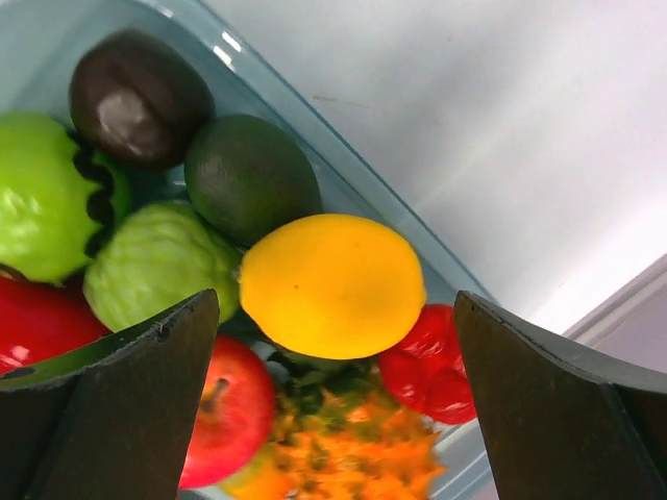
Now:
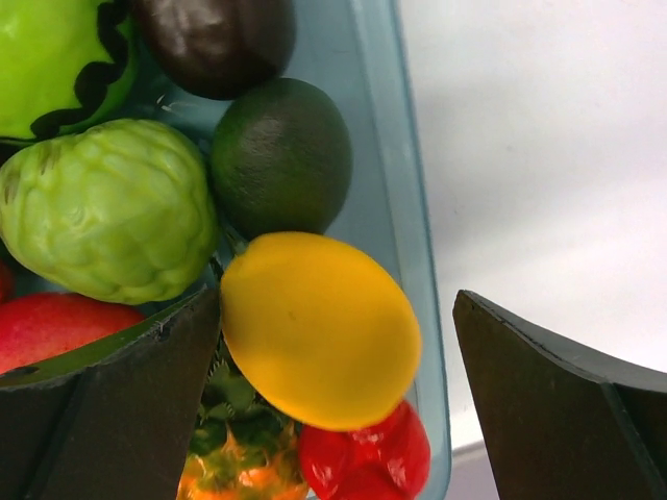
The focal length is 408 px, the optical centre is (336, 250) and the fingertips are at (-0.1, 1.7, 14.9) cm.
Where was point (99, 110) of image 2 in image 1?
[116, 218]
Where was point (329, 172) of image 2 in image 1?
[270, 171]
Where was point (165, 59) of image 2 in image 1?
[132, 161]
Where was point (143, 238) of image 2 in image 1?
[174, 288]
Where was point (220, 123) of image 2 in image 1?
[185, 181]
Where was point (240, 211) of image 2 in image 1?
[236, 233]
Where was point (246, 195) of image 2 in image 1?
[229, 221]
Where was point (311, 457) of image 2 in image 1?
[393, 384]
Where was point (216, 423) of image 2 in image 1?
[314, 387]
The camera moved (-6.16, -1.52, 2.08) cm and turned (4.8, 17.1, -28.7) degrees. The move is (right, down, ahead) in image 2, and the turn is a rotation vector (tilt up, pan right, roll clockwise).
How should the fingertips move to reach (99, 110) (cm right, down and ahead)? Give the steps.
In image 1: (116, 218)
Lens distortion: small
Without the rotation = (116, 218) rotated by (-4.8, -17.1, 28.7) degrees = (-18, 90)
Shift in x = -18 - 99 = -117 px
Pixels from centre = -18 - 336 = -354 px
Depth = (focal length * move right - pixels from centre * move ahead) / shift = (408 * (-6.16) - (-354) * 2.08) / (-117) = (-2513.28 - (-736.32)) / (-117) = -1776.96 / (-117) = 15.2 cm
Right of the camera = (x - centre x) * depth / focal length = (99 - 336) * 15.2 / 408 = -8.8 cm
Down from the camera = (y - centre y) * depth / focal length = (110 - 250) * 15.2 / 408 = -5.2 cm
Offset = (right, down, depth) - fingertips = (-8.8, -5.2, 15.2) - (-0.1, 1.7, 14.9) = (-8.7, -6.9, 0.3) cm
Between the fingers? no
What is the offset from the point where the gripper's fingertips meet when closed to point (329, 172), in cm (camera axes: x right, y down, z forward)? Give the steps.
In image 1: (270, 171)
Lens distortion: small
Without the rotation = (270, 171) rotated by (-4.8, -17.1, 28.7) degrees = (185, 145)
Shift in x = 185 - 329 = -144 px
Pixels from centre = 185 - 336 = -151 px
Depth = (focal length * move right - pixels from centre * move ahead) / shift = (408 * (-6.16) - (-151) * 2.08) / (-144) = (-2513.28 - (-314.08)) / (-144) = -2199.2 / (-144) = 15.3 cm
Right of the camera = (x - centre x) * depth / focal length = (329 - 336) * 15.3 / 408 = -0.3 cm
Down from the camera = (y - centre y) * depth / focal length = (172 - 250) * 15.3 / 408 = -2.9 cm
Offset = (right, down, depth) - fingertips = (-0.3, -2.9, 15.3) - (-0.1, 1.7, 14.9) = (-0.2, -4.6, 0.4) cm
Between the fingers? no
